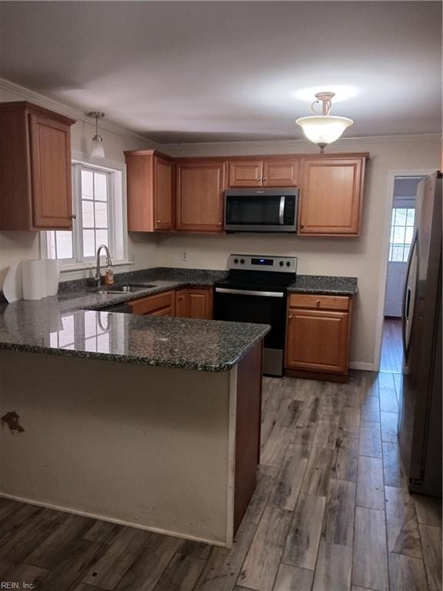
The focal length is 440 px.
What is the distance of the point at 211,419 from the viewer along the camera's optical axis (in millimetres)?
1925

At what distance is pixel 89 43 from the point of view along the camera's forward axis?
7.23 ft

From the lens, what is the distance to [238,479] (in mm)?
2021

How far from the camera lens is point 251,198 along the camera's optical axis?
438cm

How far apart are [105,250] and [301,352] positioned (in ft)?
6.75

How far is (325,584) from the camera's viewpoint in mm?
1762

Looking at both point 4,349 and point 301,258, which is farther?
point 301,258

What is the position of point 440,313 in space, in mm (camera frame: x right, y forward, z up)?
(1138, 2277, -94)

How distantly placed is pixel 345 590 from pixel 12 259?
2713mm

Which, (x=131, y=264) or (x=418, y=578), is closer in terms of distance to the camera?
(x=418, y=578)

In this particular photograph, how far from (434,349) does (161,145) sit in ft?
12.2

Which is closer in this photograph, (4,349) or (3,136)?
(4,349)

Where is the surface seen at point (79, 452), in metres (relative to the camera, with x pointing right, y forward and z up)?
(-0.70, 2.17, -0.78)

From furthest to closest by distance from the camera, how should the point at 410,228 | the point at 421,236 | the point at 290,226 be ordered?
the point at 410,228, the point at 290,226, the point at 421,236

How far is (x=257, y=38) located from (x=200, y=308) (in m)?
2.78

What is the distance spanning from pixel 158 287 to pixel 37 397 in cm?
186

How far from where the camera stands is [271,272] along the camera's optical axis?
15.4 ft

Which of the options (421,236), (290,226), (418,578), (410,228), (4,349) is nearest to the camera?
(418,578)

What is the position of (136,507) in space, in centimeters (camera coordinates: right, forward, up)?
(-41, 210, -102)

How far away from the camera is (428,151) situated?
13.6ft

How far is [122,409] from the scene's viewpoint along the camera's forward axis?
2064 millimetres

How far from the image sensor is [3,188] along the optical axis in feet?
9.09

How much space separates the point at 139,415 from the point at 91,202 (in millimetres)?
2537
